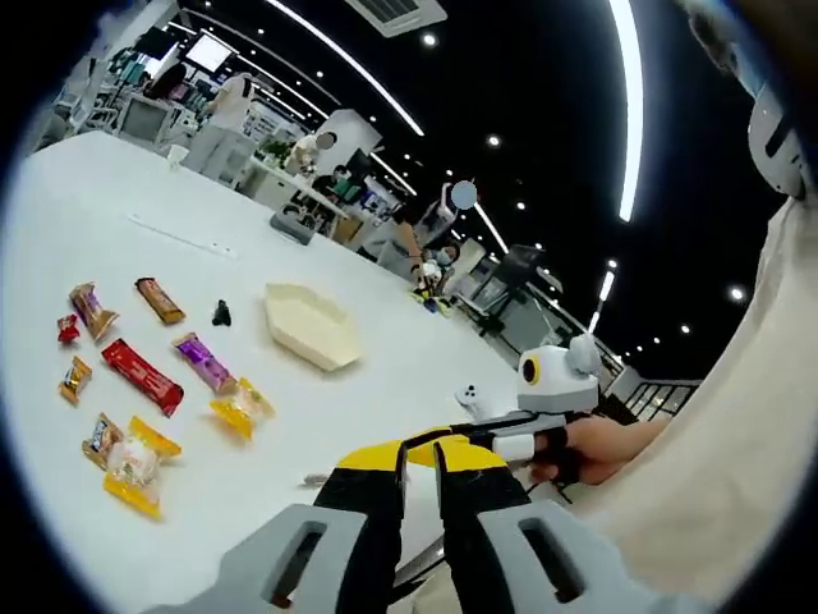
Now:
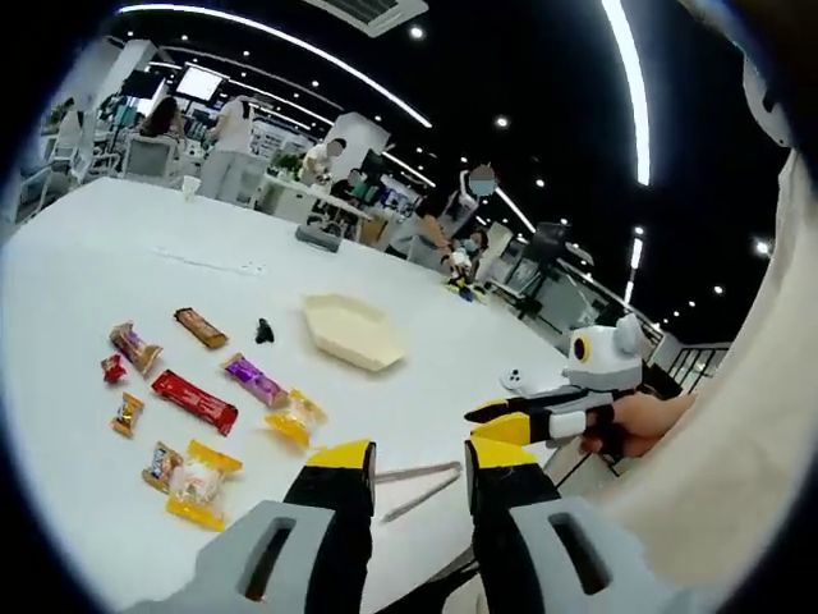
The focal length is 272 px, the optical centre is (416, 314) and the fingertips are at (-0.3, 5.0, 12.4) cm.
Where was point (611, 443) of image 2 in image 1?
[566, 469]
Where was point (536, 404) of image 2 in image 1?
[480, 429]
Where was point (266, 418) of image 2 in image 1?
[211, 404]
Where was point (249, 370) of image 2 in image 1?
[201, 351]
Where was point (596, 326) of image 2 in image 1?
[549, 347]
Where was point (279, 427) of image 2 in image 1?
[223, 415]
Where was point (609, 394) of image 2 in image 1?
[561, 416]
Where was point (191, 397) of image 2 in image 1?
[139, 370]
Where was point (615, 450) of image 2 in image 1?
[570, 478]
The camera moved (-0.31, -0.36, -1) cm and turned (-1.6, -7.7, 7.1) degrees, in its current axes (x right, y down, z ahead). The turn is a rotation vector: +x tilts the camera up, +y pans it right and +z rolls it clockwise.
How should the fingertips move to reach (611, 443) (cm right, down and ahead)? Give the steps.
Match in image 1: (566, 469)
Lens distortion: too large to triangulate
Estimated depth ~ 20.3 cm
Right of the camera ~ 20.1 cm
Down from the camera ~ 13.2 cm
Offset = (right, down, depth) - fingertips = (20.1, 13.2, 20.3) - (-0.3, 5.0, 12.4) = (20.4, 8.2, 7.9) cm
Between the fingers? no
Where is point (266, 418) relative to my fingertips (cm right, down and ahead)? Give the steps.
Match in image 1: (211, 404)
Lens distortion: too large to triangulate
Estimated depth ~ 22.1 cm
Right of the camera ~ -14.6 cm
Down from the camera ~ 10.1 cm
Offset = (right, down, depth) - fingertips = (-14.6, 10.1, 22.1) - (-0.3, 5.0, 12.4) = (-14.3, 5.1, 9.7) cm
Between the fingers? no
